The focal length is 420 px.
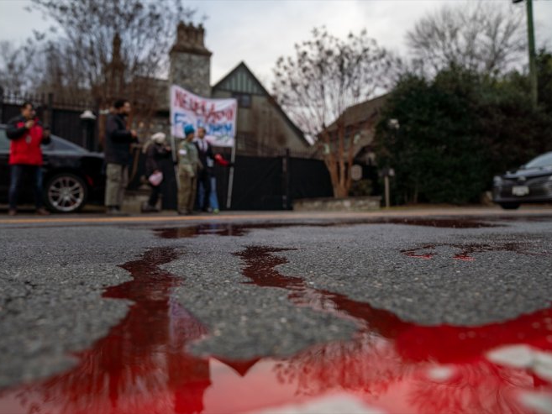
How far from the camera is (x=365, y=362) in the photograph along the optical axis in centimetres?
80

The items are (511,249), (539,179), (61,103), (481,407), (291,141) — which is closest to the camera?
(481,407)

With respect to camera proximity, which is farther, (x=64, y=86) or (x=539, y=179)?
(x=64, y=86)

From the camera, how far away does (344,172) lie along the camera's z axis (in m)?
14.2

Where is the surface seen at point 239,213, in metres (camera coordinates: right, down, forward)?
(-0.76, 0.14, 8.70)

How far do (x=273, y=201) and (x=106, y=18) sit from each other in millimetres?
6789

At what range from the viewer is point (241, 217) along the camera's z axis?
6443 millimetres

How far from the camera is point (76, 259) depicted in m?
1.96

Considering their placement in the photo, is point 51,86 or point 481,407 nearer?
point 481,407

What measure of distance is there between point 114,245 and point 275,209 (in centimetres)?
1039

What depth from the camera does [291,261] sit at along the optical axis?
1996 millimetres

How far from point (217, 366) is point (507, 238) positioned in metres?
2.93

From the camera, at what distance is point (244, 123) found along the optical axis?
26791 mm

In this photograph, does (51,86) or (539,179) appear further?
(51,86)

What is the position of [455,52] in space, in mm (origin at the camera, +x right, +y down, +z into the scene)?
(10794, -9296, 25440)

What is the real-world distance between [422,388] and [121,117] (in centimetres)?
703

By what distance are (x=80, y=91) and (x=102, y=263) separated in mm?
13064

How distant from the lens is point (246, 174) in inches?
488

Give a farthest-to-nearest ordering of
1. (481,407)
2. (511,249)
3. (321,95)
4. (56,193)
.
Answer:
(321,95), (56,193), (511,249), (481,407)

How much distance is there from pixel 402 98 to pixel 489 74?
12.8 meters

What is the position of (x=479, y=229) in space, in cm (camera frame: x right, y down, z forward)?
(189, 21, 394)

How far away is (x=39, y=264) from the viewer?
5.96 feet

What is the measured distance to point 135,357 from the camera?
807 millimetres
